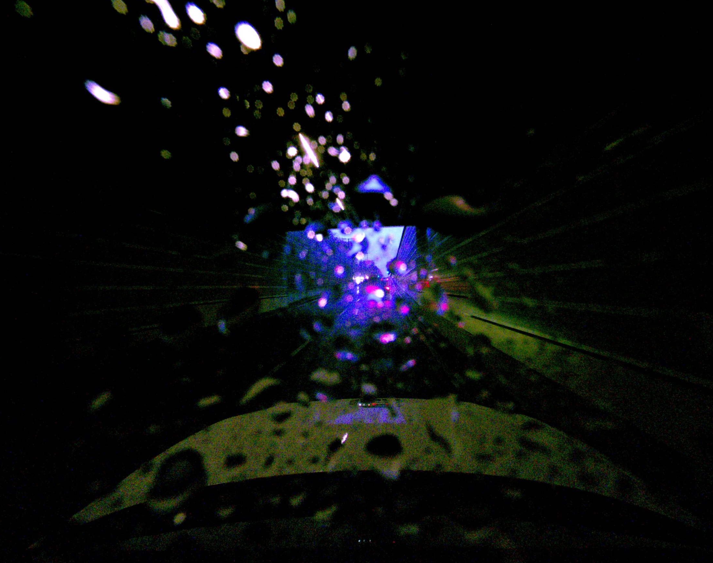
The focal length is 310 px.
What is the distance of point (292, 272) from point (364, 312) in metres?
8.59

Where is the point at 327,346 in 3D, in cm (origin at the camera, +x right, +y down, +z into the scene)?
(-69, 151, 751)

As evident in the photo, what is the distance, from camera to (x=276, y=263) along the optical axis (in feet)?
59.1

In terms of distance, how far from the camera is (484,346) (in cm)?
689

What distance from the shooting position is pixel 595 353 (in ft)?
11.6

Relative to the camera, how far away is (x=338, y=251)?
42.6 metres

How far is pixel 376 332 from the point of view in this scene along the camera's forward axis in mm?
9266

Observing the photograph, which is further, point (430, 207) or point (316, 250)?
point (316, 250)

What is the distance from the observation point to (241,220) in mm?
13756

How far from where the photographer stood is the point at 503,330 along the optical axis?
6.26 m

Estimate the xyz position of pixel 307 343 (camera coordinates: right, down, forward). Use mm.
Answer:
(-1214, 1527, 7915)

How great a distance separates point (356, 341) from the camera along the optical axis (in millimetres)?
8008

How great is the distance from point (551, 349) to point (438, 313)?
931 centimetres

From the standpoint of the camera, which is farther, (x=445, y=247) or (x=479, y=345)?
(x=445, y=247)

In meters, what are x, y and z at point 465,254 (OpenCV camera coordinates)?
(3.15, -0.76, 8.95)

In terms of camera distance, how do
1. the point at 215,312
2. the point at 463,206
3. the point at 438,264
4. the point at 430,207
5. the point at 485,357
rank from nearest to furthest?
1. the point at 485,357
2. the point at 463,206
3. the point at 215,312
4. the point at 438,264
5. the point at 430,207

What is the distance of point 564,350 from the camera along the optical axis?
4126 millimetres

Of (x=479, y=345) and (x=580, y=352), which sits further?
(x=479, y=345)

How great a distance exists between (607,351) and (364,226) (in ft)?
53.4

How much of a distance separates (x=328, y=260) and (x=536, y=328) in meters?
31.1

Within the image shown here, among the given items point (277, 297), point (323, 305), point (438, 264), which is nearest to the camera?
point (438, 264)

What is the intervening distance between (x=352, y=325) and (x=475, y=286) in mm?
4420

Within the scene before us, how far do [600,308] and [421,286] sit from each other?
48.5 feet
